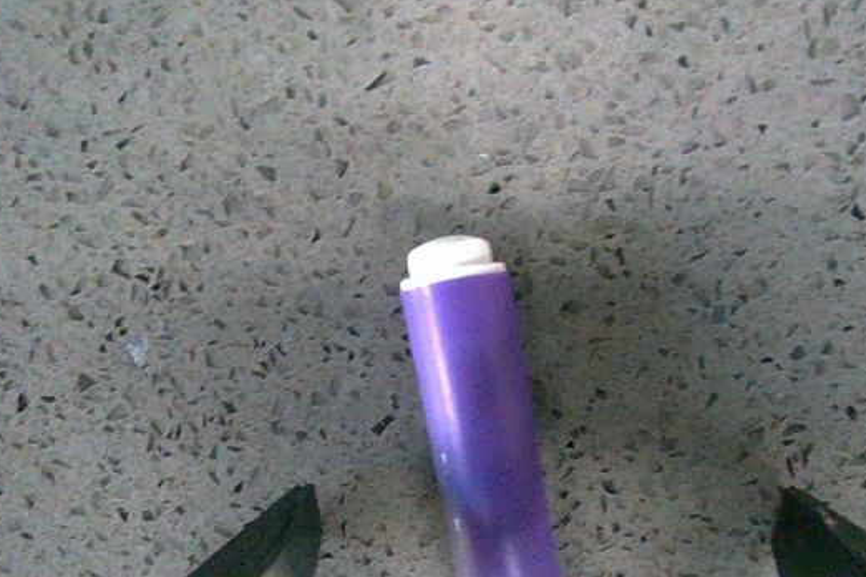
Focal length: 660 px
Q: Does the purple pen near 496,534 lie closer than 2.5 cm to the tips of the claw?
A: Yes.
